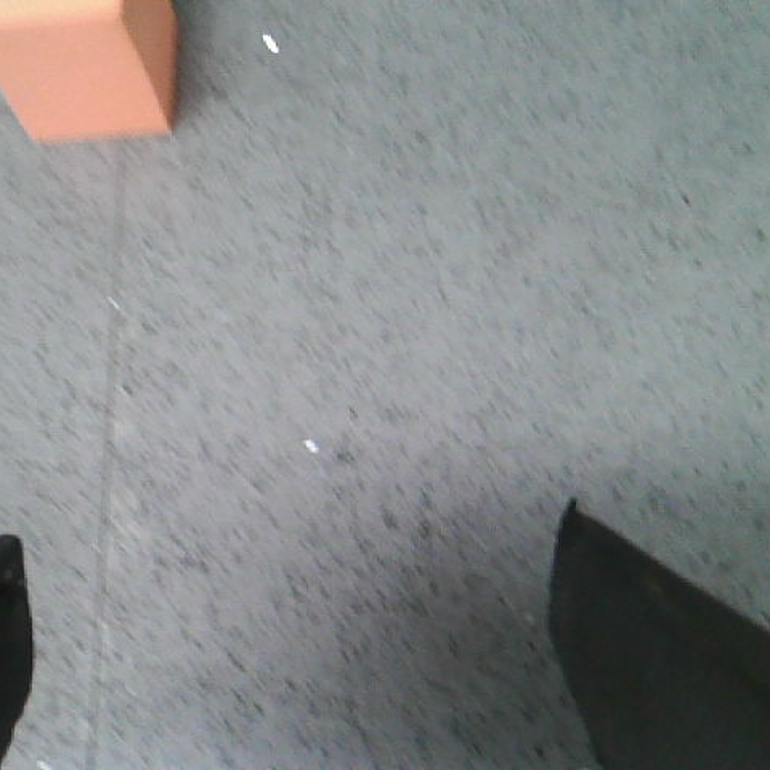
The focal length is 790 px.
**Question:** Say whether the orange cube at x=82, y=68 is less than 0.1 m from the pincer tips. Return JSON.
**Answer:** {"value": false}

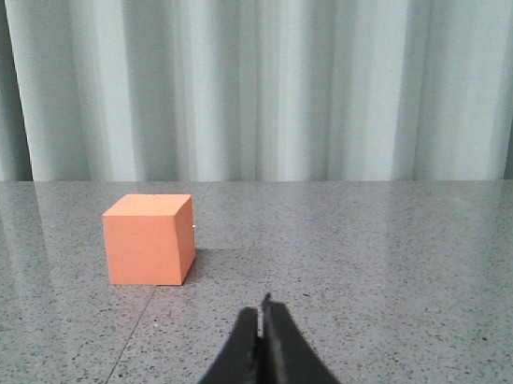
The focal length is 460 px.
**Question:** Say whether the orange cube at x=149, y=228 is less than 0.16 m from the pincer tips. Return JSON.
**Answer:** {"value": false}

